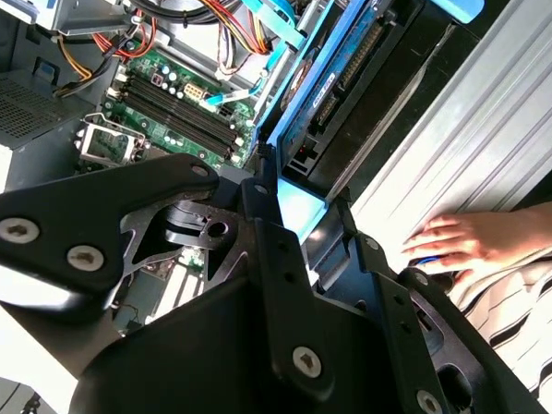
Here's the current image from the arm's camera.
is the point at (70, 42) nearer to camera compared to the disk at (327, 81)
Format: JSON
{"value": false}

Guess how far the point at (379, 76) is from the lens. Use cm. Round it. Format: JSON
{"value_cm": 13}

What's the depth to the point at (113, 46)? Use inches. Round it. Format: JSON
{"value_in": 14}

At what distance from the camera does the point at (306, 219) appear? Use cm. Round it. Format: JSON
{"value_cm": 15}

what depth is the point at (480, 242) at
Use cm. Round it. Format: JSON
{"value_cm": 45}

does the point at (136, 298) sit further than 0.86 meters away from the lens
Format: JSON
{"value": false}

